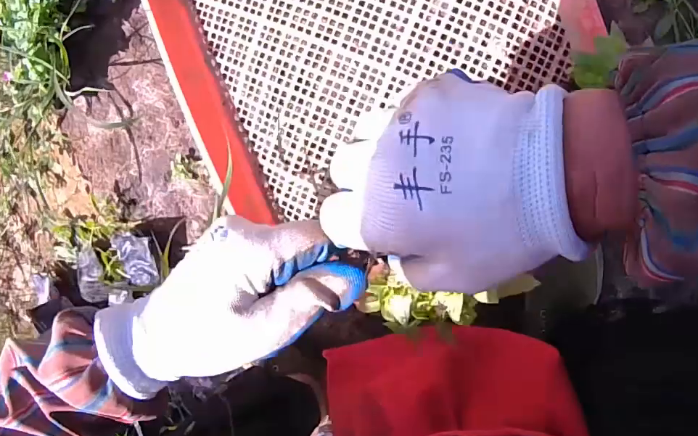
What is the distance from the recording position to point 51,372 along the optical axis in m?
0.185

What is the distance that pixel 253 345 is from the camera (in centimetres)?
20.3

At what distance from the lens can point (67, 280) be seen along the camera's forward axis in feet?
2.055

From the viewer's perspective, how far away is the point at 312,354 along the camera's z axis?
1.806 feet

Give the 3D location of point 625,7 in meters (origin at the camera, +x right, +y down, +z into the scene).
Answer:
(0.286, -0.211, 0.354)

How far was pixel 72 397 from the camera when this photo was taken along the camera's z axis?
18.5cm

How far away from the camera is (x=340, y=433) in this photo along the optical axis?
1.221ft

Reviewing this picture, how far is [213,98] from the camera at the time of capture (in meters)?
0.473

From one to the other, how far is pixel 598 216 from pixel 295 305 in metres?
0.138

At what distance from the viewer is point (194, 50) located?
0.460 m

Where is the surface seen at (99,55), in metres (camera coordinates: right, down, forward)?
(-0.335, -0.211, 0.498)

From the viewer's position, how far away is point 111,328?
20.1 centimetres

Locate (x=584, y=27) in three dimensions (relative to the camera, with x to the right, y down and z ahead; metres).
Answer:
(0.218, -0.173, 0.342)
